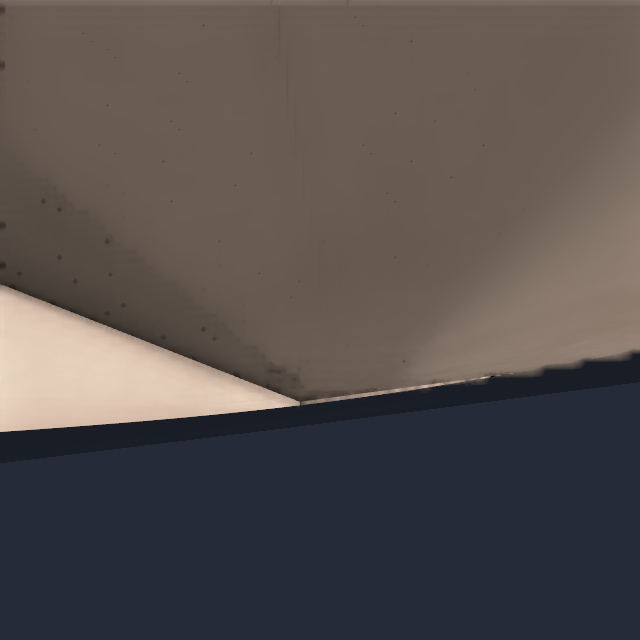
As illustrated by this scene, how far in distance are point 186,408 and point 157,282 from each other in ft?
0.546

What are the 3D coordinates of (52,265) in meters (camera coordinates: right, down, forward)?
(-0.123, -0.025, 0.117)

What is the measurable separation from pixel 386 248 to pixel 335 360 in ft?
0.826

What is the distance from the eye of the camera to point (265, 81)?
0.213ft

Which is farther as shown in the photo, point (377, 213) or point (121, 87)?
point (377, 213)

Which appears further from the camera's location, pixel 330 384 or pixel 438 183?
pixel 330 384

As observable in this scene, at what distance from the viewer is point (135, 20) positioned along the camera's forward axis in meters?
0.053

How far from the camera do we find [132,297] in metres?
0.150

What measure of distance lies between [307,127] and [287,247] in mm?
55

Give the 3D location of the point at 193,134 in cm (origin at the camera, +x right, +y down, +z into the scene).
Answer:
(-3.7, -5.4, 7.4)

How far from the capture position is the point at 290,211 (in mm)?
105

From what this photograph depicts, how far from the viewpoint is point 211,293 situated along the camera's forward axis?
15.7 centimetres

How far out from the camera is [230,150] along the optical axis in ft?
0.261

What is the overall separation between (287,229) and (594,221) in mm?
162

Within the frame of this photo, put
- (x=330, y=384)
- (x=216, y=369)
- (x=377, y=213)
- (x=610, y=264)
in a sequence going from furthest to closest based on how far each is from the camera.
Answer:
(x=330, y=384), (x=216, y=369), (x=610, y=264), (x=377, y=213)

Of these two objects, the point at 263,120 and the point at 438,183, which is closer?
the point at 263,120

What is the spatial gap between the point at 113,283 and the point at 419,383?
2.739 feet

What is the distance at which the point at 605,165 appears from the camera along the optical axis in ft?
0.336

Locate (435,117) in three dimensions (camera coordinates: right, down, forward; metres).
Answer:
(0.035, -0.061, 0.078)

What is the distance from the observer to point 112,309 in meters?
0.160

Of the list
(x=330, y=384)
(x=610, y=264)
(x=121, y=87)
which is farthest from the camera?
(x=330, y=384)

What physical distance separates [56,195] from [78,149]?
24mm

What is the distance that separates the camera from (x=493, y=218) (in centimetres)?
12.4
